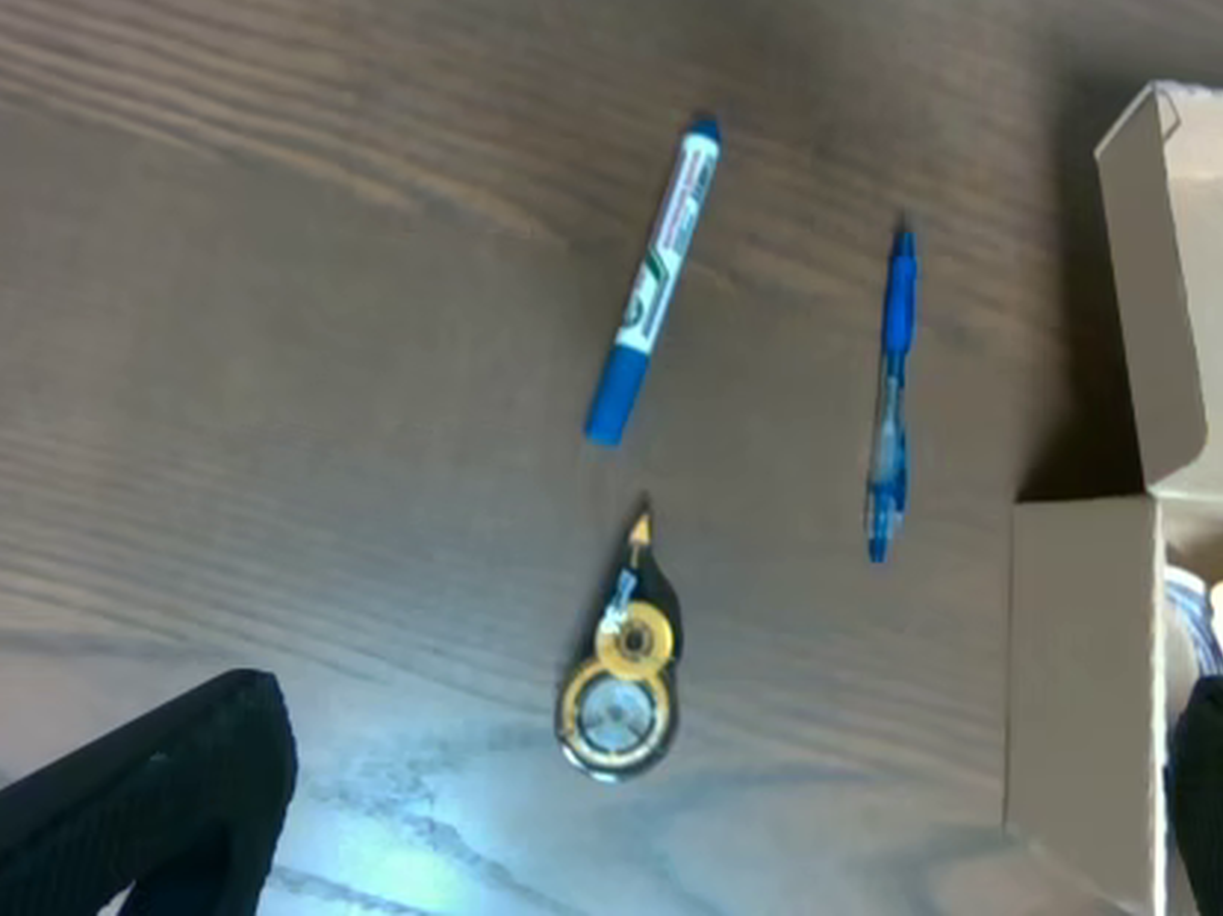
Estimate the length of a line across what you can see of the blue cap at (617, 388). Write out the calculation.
Real size ~ 3.9 cm
Endpoints: (598, 443), (632, 349)
Size in the image = sqrt((632 - 598)**2 + (443 - 349)**2) = 100 px
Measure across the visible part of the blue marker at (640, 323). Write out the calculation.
Real size ~ 14.4 cm
Endpoints: (600, 444), (711, 118)
Size in the image = sqrt((711 - 600)**2 + (444 - 118)**2) = 344 px
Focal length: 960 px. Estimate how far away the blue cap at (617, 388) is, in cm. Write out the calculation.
Depth = focal length * real size / size in the image = 960 * 3.9 / 100 = 37.4 cm
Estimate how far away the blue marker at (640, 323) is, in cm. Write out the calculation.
Depth = focal length * real size / size in the image = 960 * 14.4 / 344 = 40.2 cm
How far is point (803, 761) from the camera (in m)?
0.379
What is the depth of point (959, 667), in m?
0.395
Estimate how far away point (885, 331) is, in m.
0.407
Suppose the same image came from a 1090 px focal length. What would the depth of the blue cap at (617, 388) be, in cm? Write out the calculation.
Depth = focal length * real size / size in the image = 1090 * 3.9 / 100 = 42.5 cm
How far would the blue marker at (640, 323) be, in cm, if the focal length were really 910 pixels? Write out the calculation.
Depth = focal length * real size / size in the image = 910 * 14.4 / 344 = 38.1 cm
